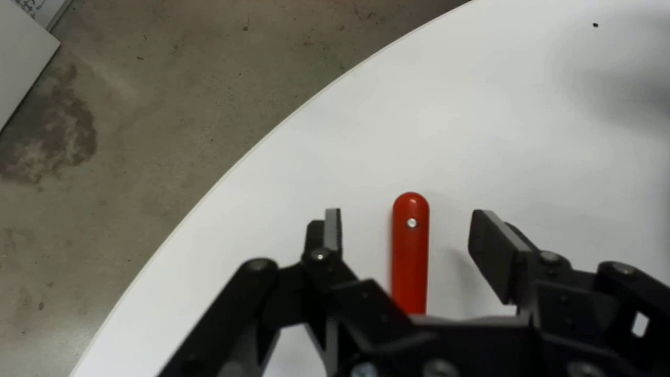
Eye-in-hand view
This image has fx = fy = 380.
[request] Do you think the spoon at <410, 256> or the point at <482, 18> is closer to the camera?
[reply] Going with the spoon at <410, 256>.
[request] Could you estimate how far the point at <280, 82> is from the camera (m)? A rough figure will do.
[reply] It's roughly 1.04 m from the lens.
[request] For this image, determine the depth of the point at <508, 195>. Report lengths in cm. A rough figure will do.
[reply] Roughly 19 cm from the viewpoint.
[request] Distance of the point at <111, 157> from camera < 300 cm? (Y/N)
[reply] Y
